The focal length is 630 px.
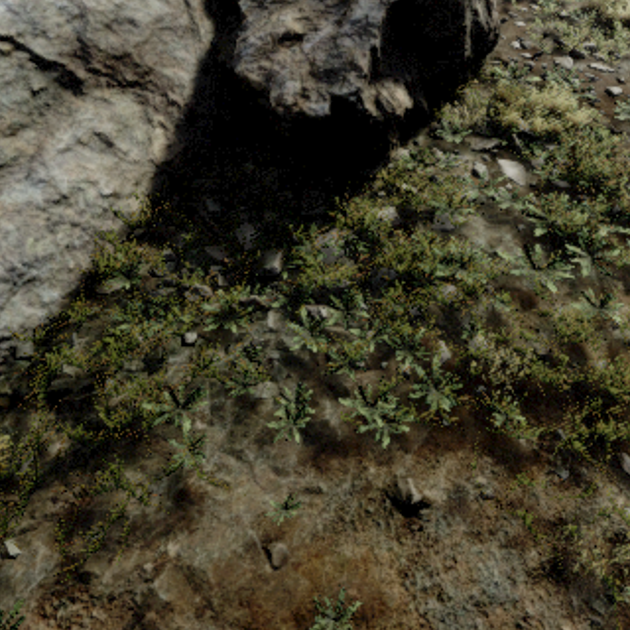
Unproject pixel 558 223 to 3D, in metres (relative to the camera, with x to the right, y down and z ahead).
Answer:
(1.53, -0.57, 3.74)

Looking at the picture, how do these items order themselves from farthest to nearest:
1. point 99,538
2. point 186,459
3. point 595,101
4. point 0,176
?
point 595,101 → point 0,176 → point 186,459 → point 99,538

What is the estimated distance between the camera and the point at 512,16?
217 inches

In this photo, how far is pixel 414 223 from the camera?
3856 millimetres

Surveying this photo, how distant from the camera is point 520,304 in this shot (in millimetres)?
3415

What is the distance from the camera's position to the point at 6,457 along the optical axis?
3130mm

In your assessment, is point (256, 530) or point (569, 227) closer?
point (256, 530)

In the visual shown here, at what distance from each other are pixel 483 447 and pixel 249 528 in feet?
3.43

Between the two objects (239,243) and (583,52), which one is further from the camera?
(583,52)

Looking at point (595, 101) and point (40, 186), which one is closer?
point (40, 186)

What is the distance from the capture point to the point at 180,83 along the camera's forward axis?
4.16 m

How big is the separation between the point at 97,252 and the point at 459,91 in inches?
111

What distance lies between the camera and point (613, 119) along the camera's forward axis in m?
4.43

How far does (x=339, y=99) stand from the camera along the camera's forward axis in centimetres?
357

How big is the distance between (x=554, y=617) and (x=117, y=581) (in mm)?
1660

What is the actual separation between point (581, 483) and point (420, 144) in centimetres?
253

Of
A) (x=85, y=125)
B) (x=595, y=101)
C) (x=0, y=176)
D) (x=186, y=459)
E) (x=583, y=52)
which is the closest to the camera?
(x=186, y=459)

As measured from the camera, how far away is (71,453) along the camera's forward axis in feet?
10.2

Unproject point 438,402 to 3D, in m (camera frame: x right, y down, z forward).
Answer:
(0.61, 0.41, 3.10)

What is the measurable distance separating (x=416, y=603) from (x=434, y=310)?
141cm

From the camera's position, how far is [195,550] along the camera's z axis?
282cm

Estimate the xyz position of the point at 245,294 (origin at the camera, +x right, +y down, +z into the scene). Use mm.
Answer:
(-351, -136, 3562)

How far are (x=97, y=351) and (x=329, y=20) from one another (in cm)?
232
